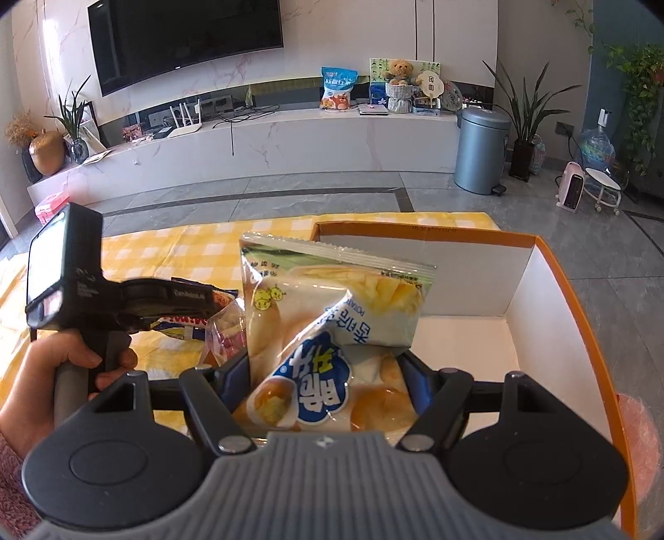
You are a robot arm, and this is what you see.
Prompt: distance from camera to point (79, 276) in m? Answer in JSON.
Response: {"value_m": 0.16}

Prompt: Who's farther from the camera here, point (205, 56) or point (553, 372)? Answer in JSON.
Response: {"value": "point (205, 56)"}

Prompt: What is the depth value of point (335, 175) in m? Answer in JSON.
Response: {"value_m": 1.53}

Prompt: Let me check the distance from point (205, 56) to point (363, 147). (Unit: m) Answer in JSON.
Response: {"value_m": 1.01}

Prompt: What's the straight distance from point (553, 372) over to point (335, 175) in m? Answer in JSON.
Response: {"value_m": 1.46}

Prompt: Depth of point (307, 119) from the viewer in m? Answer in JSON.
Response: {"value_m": 1.38}

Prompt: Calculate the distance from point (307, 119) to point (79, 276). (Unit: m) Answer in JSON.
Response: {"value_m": 1.45}

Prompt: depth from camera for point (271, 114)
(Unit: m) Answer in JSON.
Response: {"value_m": 1.50}

